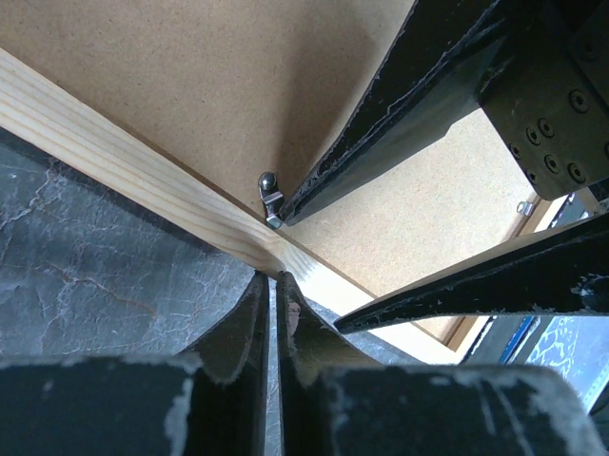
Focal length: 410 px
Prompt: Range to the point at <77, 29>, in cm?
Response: 9 centimeters

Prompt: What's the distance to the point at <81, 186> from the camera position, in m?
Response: 0.11 meters

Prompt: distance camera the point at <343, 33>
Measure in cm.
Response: 14 centimeters

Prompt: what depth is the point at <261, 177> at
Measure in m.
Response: 0.14 meters

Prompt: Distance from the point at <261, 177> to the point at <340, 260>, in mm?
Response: 60 millimeters

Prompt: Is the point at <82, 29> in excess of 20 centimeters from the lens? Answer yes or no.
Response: No

